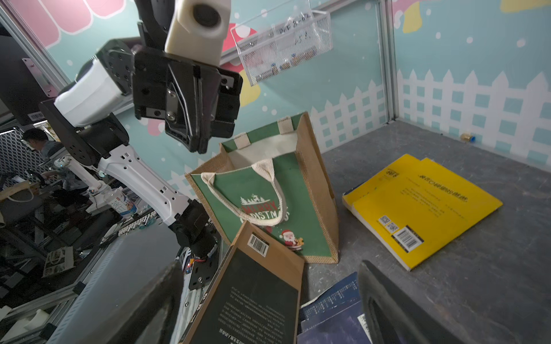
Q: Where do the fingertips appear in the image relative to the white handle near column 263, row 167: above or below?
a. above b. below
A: b
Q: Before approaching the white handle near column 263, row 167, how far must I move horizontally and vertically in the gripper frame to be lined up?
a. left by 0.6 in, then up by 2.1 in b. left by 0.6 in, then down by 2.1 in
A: b
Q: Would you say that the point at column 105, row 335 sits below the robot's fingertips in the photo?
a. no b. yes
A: b
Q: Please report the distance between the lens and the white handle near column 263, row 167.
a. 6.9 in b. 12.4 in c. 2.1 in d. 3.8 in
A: b
